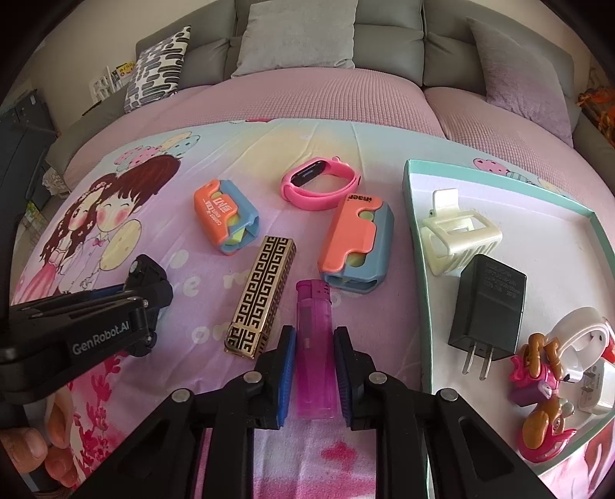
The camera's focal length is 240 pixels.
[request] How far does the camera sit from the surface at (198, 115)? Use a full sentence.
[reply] In camera coordinates, the surface at (198, 115) has a depth of 38.6 centimeters.
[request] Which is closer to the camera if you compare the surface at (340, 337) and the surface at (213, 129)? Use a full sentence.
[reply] Between the surface at (340, 337) and the surface at (213, 129), the one that comes first in depth is the surface at (340, 337).
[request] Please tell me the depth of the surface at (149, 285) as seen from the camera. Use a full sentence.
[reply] The camera sees the surface at (149, 285) at a depth of 13.1 centimeters.
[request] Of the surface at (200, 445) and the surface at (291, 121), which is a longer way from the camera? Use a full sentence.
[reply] Measured from the camera, the farther of the surface at (200, 445) and the surface at (291, 121) is the surface at (291, 121).
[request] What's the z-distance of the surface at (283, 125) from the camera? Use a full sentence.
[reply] Seen from the camera, the surface at (283, 125) lies at a depth of 27.4 centimeters.
